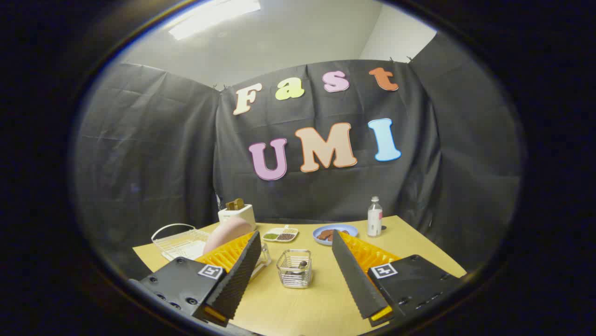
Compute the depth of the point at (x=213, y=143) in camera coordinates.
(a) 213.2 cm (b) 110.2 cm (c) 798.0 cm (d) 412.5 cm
(b)
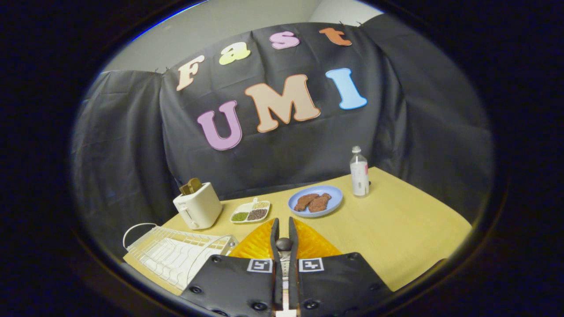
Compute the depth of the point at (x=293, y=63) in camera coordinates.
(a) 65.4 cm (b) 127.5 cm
(a)
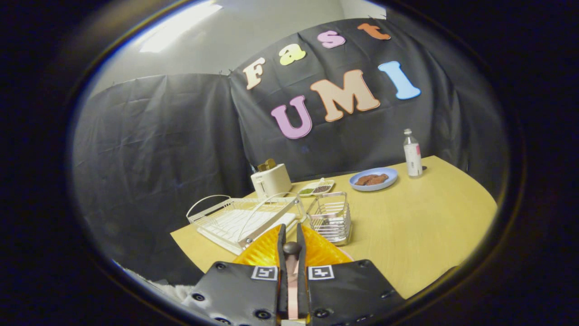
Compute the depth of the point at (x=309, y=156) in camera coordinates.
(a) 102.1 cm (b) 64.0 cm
(a)
